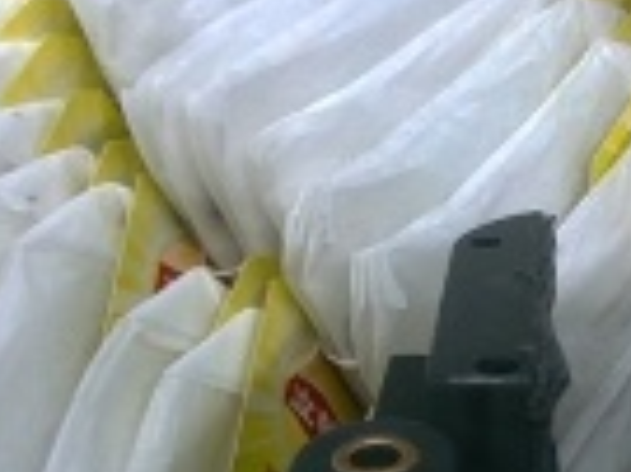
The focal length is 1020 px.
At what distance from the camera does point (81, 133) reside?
12.3 cm

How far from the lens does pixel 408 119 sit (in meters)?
0.117

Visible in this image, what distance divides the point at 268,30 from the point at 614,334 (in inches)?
2.03

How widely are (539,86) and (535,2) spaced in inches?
0.47

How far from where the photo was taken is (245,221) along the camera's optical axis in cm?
11.7

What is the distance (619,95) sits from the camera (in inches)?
4.72

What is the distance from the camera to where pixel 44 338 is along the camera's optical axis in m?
0.110

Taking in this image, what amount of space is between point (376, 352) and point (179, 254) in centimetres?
2.5

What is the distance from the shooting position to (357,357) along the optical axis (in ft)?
0.366

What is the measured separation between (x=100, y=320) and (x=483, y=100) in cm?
4.8

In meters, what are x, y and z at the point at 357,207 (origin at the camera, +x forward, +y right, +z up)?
(0.112, 0.005, 0.003)

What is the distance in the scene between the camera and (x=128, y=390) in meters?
0.109

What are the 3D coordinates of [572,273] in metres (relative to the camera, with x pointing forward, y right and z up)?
(0.113, 0.029, -0.004)

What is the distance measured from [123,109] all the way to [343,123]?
24 millimetres

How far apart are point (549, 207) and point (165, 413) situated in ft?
0.154

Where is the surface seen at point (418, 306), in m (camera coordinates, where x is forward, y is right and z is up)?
(0.110, 0.011, -0.007)

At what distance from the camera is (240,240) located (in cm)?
11.8

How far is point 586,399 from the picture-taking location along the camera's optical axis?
0.110 meters
